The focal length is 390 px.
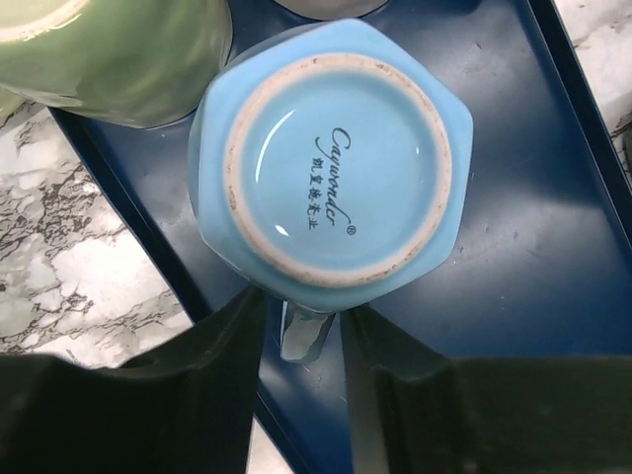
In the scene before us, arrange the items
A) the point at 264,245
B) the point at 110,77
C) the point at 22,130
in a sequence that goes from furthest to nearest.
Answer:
the point at 22,130 > the point at 110,77 > the point at 264,245

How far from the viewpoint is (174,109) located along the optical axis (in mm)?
157

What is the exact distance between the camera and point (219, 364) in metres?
0.083

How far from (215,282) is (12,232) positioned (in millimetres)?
100

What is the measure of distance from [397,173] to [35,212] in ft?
0.595

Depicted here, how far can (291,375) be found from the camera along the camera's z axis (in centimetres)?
20.5

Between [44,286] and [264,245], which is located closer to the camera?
[264,245]

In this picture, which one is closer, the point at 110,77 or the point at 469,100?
the point at 110,77

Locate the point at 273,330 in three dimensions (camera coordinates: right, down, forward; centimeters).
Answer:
(-2.4, 4.6, 20.0)

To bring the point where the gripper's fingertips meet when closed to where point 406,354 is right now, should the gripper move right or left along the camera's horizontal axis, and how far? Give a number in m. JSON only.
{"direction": "right", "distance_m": 0.024}

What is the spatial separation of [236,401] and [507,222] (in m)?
0.161

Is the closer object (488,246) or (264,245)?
(264,245)

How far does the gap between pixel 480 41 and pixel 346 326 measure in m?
0.153

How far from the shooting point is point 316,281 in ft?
0.286

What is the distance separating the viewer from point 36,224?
18.5 cm

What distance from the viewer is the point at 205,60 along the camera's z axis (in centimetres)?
14.6

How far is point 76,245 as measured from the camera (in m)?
0.188

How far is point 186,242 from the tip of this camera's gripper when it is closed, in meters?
0.074

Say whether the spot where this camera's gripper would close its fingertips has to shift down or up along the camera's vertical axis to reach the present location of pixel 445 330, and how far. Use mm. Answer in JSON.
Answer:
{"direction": "down", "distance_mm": 29}

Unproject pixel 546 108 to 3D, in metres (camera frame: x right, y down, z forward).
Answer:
(0.112, -0.065, 0.187)

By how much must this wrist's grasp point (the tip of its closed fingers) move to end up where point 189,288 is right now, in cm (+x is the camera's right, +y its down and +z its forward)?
(-5.8, 0.5, 4.4)

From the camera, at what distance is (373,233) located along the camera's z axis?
9.0 cm

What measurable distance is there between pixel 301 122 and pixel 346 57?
0.053ft

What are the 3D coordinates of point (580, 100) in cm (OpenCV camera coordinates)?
(12.5, -6.7, 18.2)

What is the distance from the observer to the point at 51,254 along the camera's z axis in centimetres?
18.8

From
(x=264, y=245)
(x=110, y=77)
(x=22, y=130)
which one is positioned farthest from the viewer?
(x=22, y=130)
